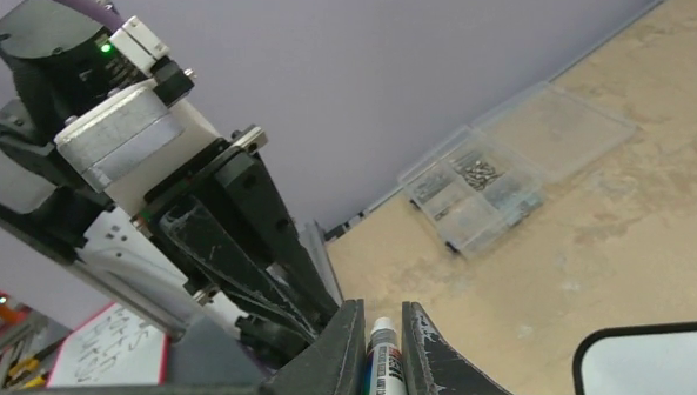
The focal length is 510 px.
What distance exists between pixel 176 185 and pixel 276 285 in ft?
0.240

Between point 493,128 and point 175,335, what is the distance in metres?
0.625

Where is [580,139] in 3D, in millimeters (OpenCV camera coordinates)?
(309, -78, 660)

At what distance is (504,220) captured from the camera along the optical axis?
0.617 meters

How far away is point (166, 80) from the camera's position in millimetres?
215

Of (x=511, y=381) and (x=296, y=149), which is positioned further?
(x=296, y=149)

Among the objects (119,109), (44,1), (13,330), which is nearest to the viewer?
(119,109)

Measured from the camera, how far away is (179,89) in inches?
8.60

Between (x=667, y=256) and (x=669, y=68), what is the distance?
306mm

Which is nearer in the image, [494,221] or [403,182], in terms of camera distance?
[494,221]

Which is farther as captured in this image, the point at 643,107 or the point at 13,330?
the point at 13,330

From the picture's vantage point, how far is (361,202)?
0.885 meters

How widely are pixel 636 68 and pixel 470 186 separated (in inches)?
11.28

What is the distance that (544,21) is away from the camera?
0.792 meters

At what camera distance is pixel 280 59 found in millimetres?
729

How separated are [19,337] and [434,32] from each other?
1.365 metres

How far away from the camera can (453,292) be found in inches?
24.30

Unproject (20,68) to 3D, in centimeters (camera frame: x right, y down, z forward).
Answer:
(-16.0, -6.3, 26.7)

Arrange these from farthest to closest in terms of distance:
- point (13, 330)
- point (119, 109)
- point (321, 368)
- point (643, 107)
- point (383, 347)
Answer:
point (13, 330) > point (643, 107) > point (119, 109) > point (383, 347) > point (321, 368)

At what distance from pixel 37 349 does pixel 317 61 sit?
1066 millimetres

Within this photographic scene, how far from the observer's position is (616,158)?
1.986 feet

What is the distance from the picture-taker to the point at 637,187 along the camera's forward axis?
1.833 feet

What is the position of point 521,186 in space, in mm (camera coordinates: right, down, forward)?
(224, -14, 645)
